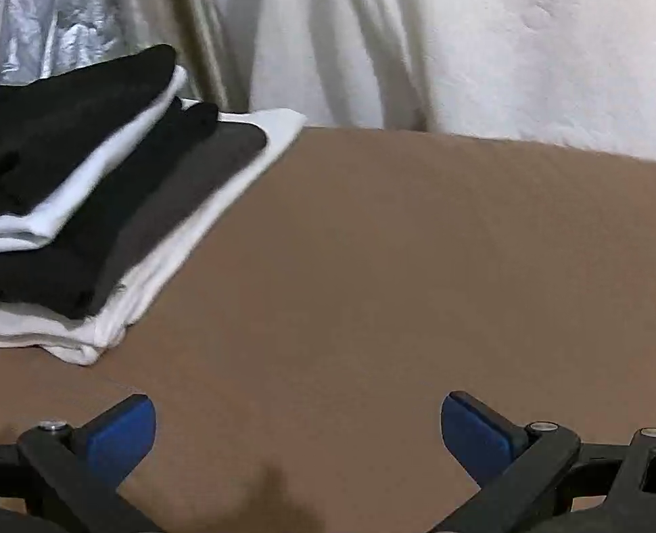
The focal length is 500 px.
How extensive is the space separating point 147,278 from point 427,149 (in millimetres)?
423

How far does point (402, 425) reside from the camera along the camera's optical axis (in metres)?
0.343

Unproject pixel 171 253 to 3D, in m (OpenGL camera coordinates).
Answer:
(-0.174, 0.016, -0.537)

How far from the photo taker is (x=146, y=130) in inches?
20.51

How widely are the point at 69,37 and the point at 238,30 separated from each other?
0.528 meters

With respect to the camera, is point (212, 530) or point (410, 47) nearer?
point (212, 530)

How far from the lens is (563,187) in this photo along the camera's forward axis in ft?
1.833

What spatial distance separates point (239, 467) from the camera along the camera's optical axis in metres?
0.329

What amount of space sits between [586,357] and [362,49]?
81.1 cm

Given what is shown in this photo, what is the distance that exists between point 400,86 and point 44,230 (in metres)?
0.781

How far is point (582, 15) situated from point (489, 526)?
3.117 feet

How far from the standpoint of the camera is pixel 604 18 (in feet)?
2.381

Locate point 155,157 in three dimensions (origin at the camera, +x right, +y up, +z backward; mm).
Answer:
(-193, 125, -533)

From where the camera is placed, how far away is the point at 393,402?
1.185 feet

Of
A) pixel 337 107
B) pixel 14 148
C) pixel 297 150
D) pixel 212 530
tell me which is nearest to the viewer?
pixel 212 530

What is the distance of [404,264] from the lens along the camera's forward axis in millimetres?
488

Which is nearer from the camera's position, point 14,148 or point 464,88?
point 14,148

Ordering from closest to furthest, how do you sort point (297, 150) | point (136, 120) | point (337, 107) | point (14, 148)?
1. point (14, 148)
2. point (136, 120)
3. point (297, 150)
4. point (337, 107)

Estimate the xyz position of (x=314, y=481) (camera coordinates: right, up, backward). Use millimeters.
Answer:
(-8, -145, -314)

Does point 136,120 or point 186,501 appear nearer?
point 186,501

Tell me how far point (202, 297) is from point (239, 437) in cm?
17.6

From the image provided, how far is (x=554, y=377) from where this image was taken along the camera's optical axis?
1.151 feet

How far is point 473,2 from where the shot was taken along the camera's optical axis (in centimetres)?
79.5
